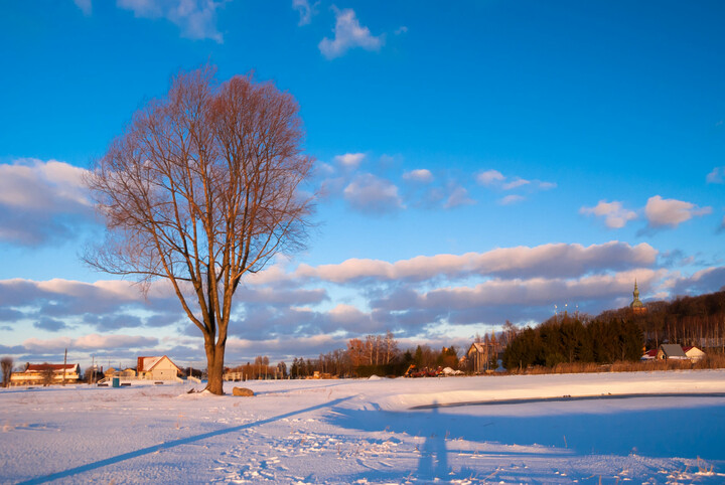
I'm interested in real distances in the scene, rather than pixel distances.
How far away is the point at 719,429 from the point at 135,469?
12.0 meters

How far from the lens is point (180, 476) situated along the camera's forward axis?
16.6ft

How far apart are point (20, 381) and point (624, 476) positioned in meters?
80.9

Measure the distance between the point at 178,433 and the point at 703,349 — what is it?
86.8m

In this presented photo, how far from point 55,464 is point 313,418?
6377 millimetres

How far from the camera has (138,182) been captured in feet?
54.9

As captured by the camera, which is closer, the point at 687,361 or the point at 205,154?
the point at 205,154

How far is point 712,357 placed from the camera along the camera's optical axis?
3497cm

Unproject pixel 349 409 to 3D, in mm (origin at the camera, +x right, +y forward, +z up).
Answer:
(-361, 14797, -4776)

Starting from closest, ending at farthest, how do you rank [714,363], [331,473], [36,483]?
[36,483], [331,473], [714,363]

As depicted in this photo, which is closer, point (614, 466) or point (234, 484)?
point (234, 484)

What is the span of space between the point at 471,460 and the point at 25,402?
12.8m

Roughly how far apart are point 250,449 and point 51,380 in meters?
59.4

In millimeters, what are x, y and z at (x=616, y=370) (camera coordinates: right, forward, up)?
(16911, 34344, -8539)

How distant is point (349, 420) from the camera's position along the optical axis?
1229cm

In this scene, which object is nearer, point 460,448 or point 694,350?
point 460,448

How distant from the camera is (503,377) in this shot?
111 feet

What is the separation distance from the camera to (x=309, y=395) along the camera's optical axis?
17844 mm

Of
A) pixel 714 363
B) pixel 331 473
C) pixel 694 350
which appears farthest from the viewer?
pixel 694 350

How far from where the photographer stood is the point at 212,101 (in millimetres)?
16938

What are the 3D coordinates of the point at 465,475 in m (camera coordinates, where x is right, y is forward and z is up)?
(1.10, 5.49, -2.48)

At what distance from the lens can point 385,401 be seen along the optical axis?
1812cm

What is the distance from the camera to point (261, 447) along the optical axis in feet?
22.7
